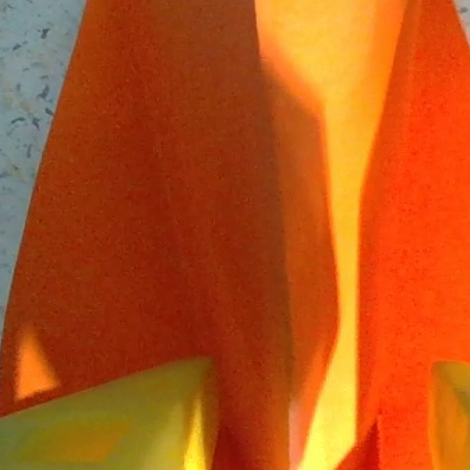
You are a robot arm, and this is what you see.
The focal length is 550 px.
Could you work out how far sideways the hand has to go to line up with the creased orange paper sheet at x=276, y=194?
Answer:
left 0.8 centimetres
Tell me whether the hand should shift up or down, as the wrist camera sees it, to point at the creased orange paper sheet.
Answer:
up
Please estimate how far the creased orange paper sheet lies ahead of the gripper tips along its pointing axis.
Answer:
1.9 centimetres
